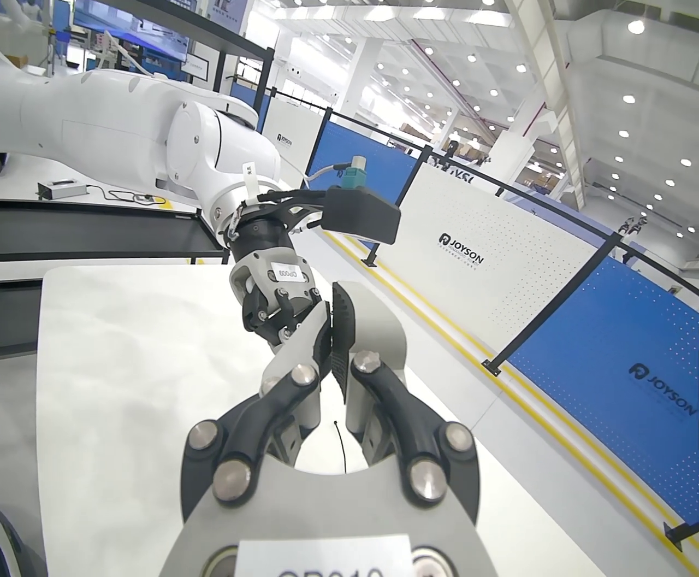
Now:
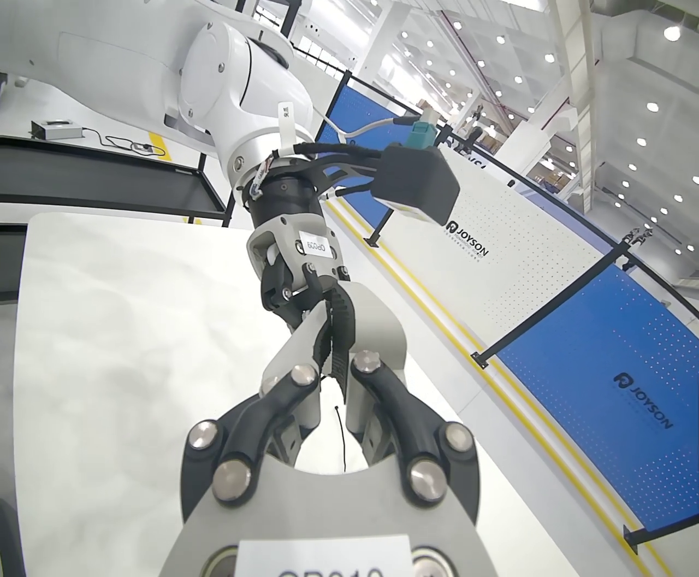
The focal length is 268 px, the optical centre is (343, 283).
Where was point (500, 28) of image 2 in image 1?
[470, 48]
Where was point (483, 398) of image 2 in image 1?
[500, 407]
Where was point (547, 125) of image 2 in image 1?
[528, 131]
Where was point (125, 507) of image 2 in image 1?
[141, 524]
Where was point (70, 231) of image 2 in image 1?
[81, 282]
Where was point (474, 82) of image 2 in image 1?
[452, 100]
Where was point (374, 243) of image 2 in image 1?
[372, 263]
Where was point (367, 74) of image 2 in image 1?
[349, 107]
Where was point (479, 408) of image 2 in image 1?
[498, 418]
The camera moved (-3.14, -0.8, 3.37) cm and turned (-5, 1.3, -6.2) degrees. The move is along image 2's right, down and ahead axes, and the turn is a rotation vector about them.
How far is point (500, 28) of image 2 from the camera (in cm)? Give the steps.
Match in image 1: (470, 48)
Lens distortion: too large to triangulate
Depth by eye: about 385.3 cm
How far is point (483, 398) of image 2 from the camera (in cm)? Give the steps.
Match in image 1: (500, 407)
Lens distortion: small
Without the rotation = (500, 407) rotated by (5, -1.3, 6.2) degrees = (474, 393)
Shift in x = 474 - 483 = -9 px, too small to triangulate
Depth by eye: about 170.7 cm
